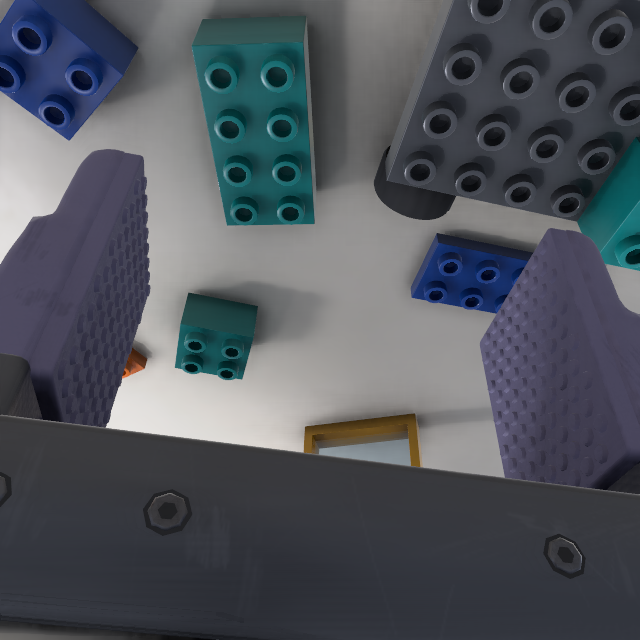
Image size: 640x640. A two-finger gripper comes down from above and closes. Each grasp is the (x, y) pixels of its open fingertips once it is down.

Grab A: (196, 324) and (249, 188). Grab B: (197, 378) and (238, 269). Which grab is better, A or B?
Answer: B

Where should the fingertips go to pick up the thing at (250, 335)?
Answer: [[157, 318], [275, 340]]

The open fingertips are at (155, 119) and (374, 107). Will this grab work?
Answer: Yes

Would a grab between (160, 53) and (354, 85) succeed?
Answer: Yes

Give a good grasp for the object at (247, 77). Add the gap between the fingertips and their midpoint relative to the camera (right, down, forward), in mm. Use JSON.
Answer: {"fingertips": [[182, 123], [345, 122]], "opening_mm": 55, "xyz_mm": [-19, -65, 199]}

